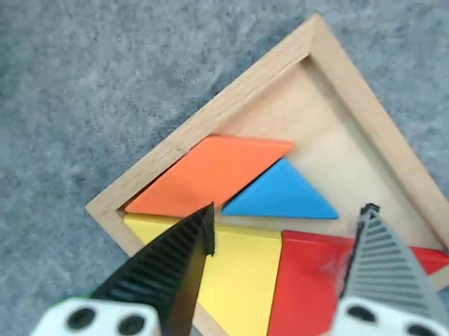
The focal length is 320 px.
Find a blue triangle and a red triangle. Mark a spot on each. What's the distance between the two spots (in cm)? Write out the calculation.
Blue triangle: at (280, 196), depth ≈ 12.7 cm
Red triangle: at (309, 280), depth ≈ 13.5 cm
Difference across the image ≈ 3.9 cm
Depth difference = 13.5 − 12.7 = 0.8 cm
Distance = √(difference across the image² + depth difference²) = √(3.9² + 0.8²) = 4.0 cm
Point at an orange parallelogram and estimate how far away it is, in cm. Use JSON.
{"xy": [206, 175], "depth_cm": 12.7}
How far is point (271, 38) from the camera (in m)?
0.121
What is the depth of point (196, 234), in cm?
11.0
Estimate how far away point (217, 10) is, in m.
0.121
